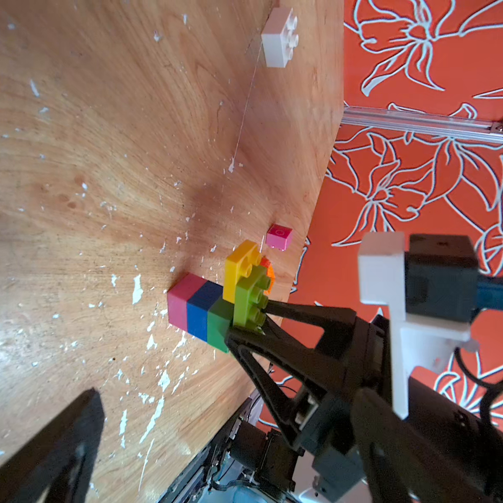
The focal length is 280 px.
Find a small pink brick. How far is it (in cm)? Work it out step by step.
Pixel: (186, 287)
Endpoints: (172, 324), (191, 274)
Apparent span = √((191 - 172)² + (324 - 274)²) = 53 px
Real span ≈ 4.3 cm
Distance = focal length · real span / apparent span = 280 · 4.3 / 53 = 22.7 cm
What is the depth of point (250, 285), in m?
0.188
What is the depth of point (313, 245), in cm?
83.8
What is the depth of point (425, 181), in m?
0.753
